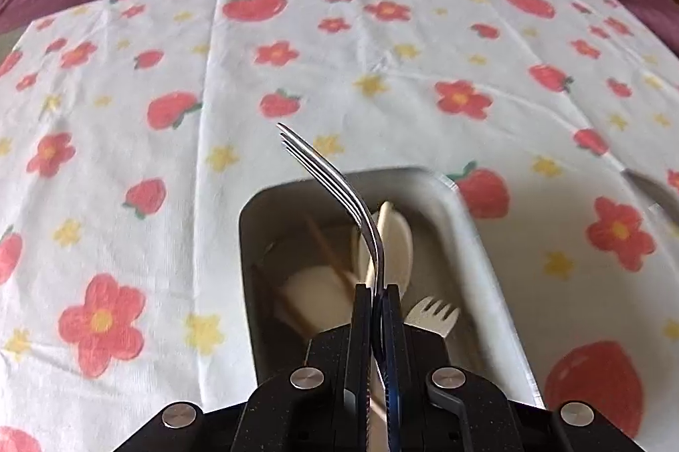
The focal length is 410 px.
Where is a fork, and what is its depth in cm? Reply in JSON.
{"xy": [431, 314], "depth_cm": 22.3}
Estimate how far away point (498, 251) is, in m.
0.27
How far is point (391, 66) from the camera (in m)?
0.39
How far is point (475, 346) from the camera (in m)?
0.23
